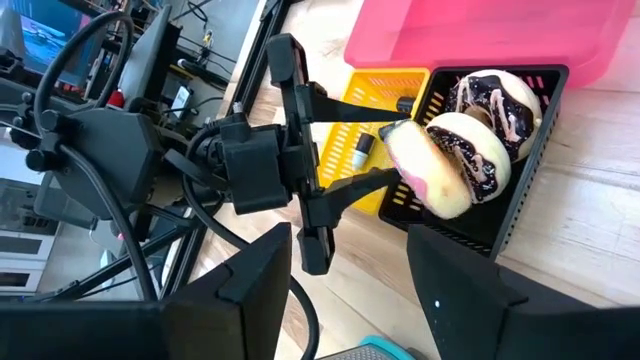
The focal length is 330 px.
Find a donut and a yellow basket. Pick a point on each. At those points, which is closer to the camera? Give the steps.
Donut: pixel (490, 95), depth: about 25.2 cm
Yellow basket: pixel (378, 85), depth: about 39.3 cm
Depths: 25.2 < 39.3
Closer: donut
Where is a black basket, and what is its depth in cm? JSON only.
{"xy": [481, 229], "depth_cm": 29.4}
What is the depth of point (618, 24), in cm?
26.2
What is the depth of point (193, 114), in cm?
332.5
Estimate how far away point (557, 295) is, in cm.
6.1
